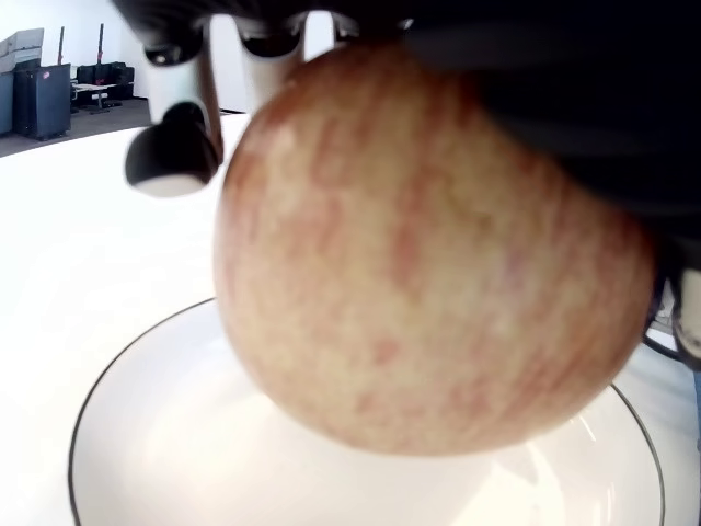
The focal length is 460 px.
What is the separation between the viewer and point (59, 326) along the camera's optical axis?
0.195 m

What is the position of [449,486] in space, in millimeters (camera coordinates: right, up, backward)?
(34, -75, -138)

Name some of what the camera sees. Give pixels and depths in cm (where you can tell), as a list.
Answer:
- apple [427,264]
- plate [164,438]: 13.1 cm

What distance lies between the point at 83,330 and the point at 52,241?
5.11 inches

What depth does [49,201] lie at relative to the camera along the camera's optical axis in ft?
1.162

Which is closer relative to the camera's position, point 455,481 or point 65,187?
point 455,481

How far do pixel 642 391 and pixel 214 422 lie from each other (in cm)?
20.7

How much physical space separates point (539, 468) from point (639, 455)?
39 millimetres

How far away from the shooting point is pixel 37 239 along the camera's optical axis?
280 millimetres

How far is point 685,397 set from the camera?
187mm

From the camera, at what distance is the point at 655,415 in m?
0.174

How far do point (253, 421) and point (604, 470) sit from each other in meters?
0.126

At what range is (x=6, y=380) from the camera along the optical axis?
150 mm

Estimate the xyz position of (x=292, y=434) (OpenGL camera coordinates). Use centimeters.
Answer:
(-1.9, -5.9, -15.1)

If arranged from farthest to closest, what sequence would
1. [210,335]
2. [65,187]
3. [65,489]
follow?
[65,187] > [210,335] > [65,489]

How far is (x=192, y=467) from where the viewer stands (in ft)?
0.419

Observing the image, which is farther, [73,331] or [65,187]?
[65,187]

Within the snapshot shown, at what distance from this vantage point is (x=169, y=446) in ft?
0.426
